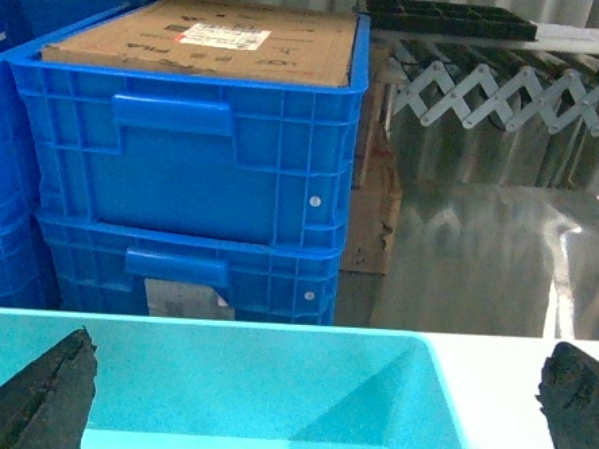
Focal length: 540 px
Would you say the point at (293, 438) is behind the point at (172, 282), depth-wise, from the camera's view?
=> No
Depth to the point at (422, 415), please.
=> 325 millimeters
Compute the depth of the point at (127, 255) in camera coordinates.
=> 520 millimeters
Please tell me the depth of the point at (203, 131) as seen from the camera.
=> 454 millimeters
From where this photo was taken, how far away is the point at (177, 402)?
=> 362 millimeters
